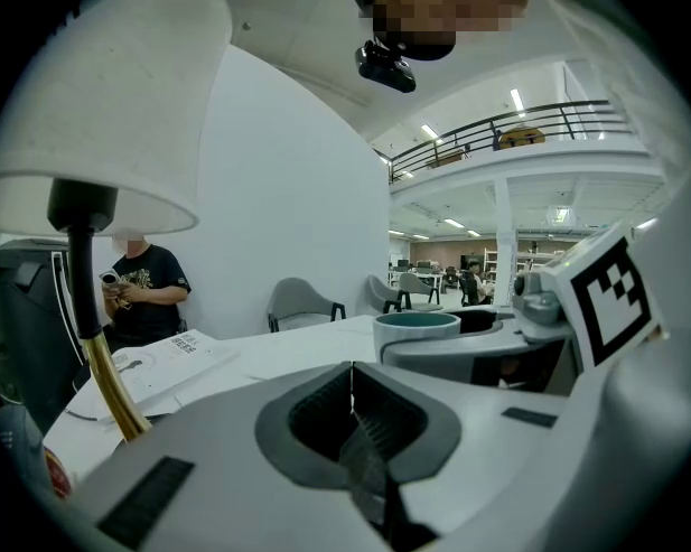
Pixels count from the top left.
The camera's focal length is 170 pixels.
The spot at pixel (430,133) to the spot at pixel (413,184), how far (centimetres)? Just the number.
269
The spot at pixel (363,252) to the spot at pixel (292,262), how far (centimetres)? Just the number.
68
The spot at pixel (211,365) to the spot at pixel (420,226), how far (centimetres)? Just the number.
604
delta depth the spot at pixel (413,184) vs the spot at pixel (382,211) (centimetres)? Just the number.
161
Pick the farther one: the spot at pixel (292,262) or the spot at pixel (363,252).
spot at pixel (363,252)
